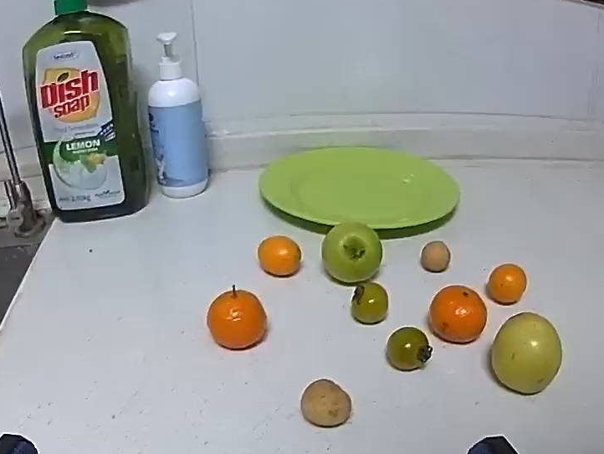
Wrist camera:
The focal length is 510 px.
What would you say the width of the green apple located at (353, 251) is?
5.0 centimeters.

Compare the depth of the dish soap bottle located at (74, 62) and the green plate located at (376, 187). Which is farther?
The green plate.

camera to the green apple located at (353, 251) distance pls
40.2 centimeters.

